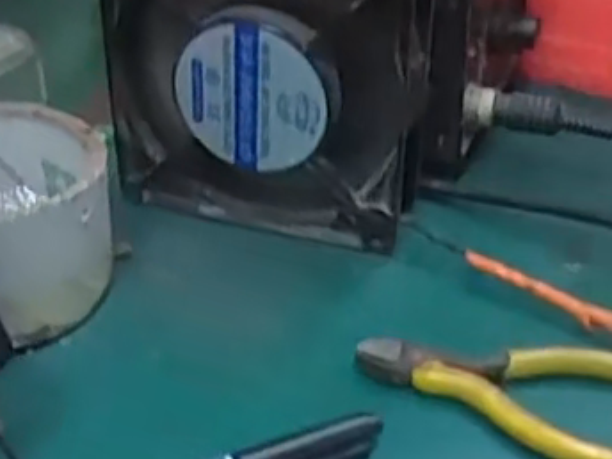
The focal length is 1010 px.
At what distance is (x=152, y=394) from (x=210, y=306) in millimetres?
48

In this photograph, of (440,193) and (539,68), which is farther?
(539,68)

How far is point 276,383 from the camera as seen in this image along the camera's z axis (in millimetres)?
348

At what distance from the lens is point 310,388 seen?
0.34 m

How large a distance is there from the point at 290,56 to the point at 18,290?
12.5cm

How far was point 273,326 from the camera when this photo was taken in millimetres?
372

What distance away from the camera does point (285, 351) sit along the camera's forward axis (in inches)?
14.19

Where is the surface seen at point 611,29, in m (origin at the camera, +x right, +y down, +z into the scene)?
(0.151, -0.099, 0.500)

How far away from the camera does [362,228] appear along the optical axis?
1.306 feet

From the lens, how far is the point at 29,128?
38.7cm

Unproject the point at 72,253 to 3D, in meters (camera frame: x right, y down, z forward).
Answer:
(-0.080, 0.008, 0.346)

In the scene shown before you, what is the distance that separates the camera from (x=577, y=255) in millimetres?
397

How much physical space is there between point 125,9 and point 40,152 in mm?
65

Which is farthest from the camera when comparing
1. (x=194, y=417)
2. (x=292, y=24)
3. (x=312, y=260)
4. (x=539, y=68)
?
(x=539, y=68)

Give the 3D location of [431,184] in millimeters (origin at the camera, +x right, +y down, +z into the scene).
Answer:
(53, -19, 427)

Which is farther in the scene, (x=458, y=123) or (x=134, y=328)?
(x=458, y=123)

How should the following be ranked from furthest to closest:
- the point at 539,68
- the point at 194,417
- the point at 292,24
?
1. the point at 539,68
2. the point at 292,24
3. the point at 194,417

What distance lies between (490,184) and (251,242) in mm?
104

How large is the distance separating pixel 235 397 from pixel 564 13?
0.28 metres

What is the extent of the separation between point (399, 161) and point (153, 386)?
123 mm

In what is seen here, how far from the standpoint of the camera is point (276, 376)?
35.1cm

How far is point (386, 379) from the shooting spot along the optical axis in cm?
34.4

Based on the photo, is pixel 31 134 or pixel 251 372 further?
pixel 31 134
